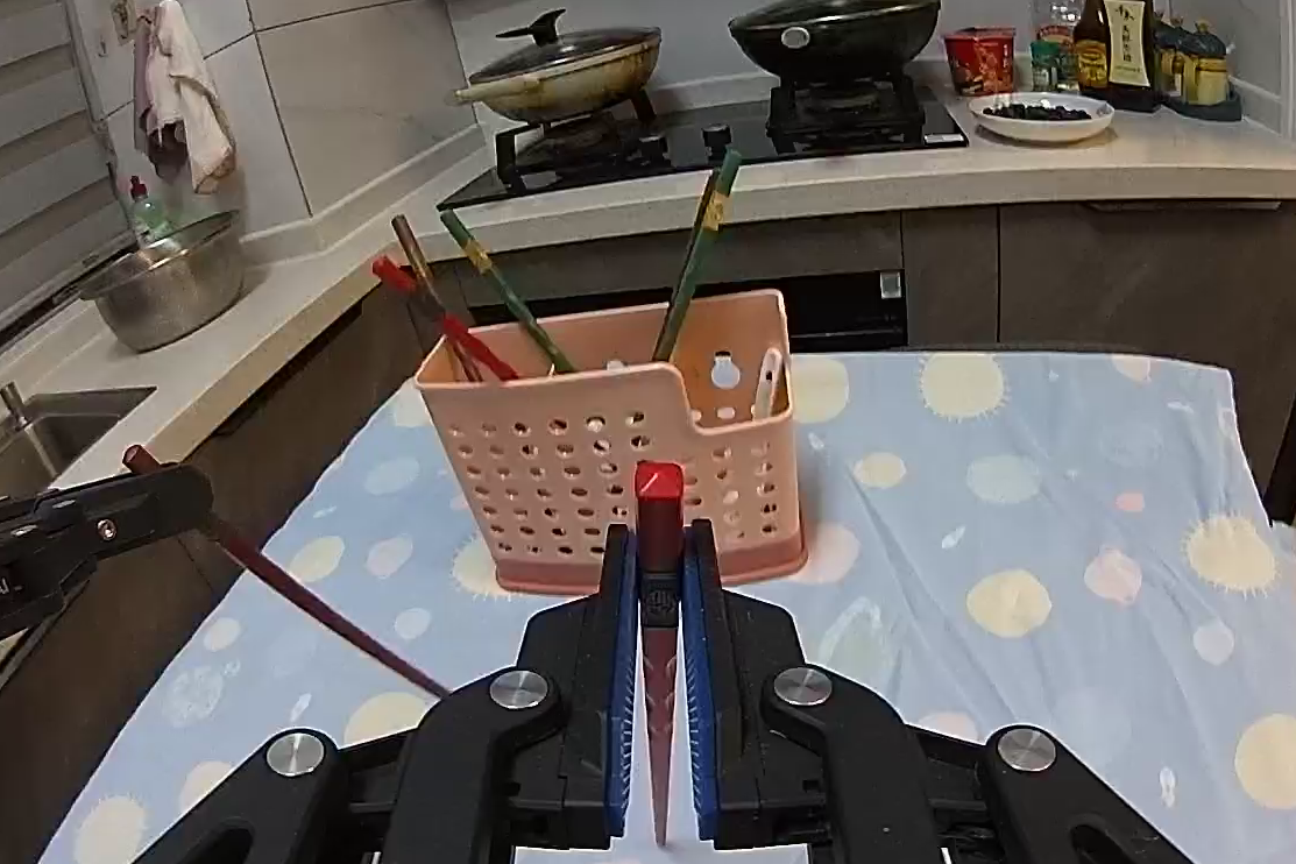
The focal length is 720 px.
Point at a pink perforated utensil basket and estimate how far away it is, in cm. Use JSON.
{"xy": [544, 452], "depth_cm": 35.3}
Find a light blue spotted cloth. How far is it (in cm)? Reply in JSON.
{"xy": [1049, 542], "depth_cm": 35.8}
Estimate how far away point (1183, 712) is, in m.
0.24
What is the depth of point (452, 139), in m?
1.34
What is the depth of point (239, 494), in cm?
68.1
